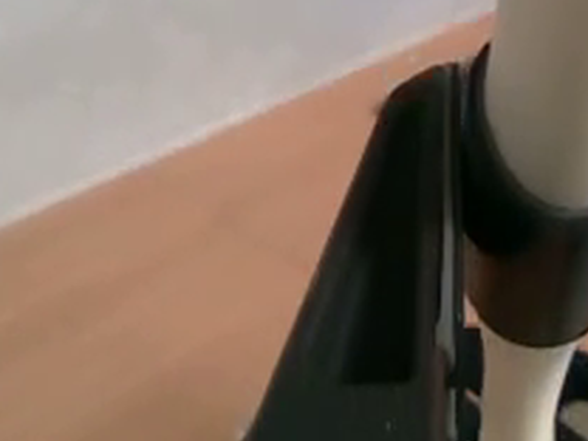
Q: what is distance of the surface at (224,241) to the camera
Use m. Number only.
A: 0.676
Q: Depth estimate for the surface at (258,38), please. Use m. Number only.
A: 0.815
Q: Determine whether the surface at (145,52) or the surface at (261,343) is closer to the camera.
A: surface at (261,343)
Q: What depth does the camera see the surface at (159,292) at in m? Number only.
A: 0.626
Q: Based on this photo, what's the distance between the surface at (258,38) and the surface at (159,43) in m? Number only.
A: 0.099
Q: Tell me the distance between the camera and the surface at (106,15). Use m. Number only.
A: 0.703
